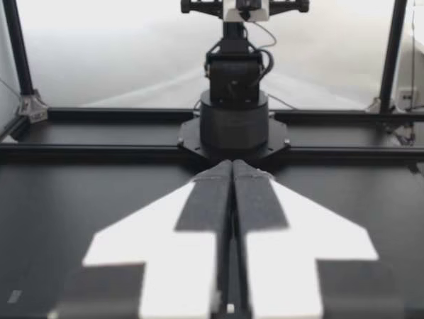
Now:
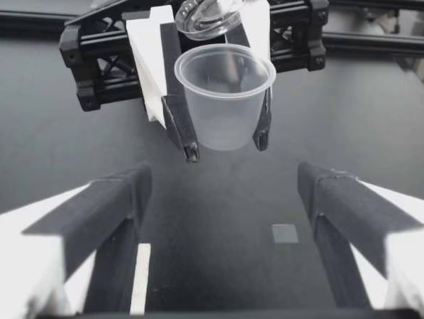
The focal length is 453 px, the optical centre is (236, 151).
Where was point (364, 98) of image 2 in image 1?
[381, 197]
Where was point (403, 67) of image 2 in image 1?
[413, 171]
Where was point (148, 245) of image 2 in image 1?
[233, 303]
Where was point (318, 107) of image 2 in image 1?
[345, 206]
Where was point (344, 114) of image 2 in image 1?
[365, 210]
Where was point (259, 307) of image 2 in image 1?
out of view
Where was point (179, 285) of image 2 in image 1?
out of view
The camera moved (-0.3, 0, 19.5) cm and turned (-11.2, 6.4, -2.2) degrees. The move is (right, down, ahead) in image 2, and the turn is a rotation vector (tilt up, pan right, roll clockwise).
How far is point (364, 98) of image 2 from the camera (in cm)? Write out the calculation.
Match in image 1: (381, 197)
Lens distortion: small
With the camera's turn undone = (381, 197) rotated by (11.2, -6.4, 2.2) degrees = (326, 112)
Parallax in x = 326 − 364 = -38 px
Pixels from centre = 326 − 236 = 90 px
Depth = (focal length × move right − pixels from centre × move ahead) ÷ parallax = (453 × (-0.3) − 90 × 19.5) ÷ (-38) = (-135.9 − 1755) ÷ (-38) = -1890.9 ÷ (-38) = 49.8 cm
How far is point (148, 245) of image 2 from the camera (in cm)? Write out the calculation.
Match in image 1: (233, 303)
Lens distortion: small
With the camera's turn undone = (233, 303) rotated by (11.2, -6.4, 2.2) degrees = (179, 209)
Parallax in y = 209 − 245 = -36 px
Pixels from centre = 209 − 151 = 58 px
Depth = (focal length × move down − pixels from centre × move ahead) ÷ parallax = (453 × 0 − 58 × 19.5) ÷ (-36) = (0 − 1131) ÷ (-36) = -1131 ÷ (-36) = 31.4 cm
